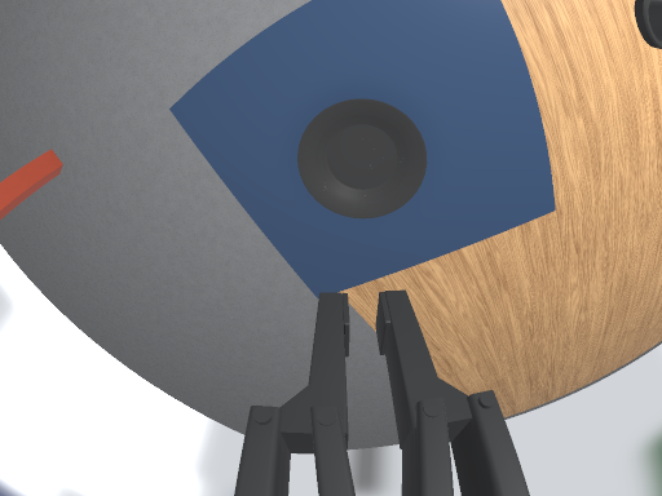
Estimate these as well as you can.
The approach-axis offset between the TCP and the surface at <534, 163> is 251 millimeters.
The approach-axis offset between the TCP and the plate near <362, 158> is 274 millimeters.
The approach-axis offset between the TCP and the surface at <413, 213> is 277 millimeters.
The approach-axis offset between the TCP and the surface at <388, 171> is 272 millimeters.
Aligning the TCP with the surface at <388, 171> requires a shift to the right.
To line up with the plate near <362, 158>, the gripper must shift right.
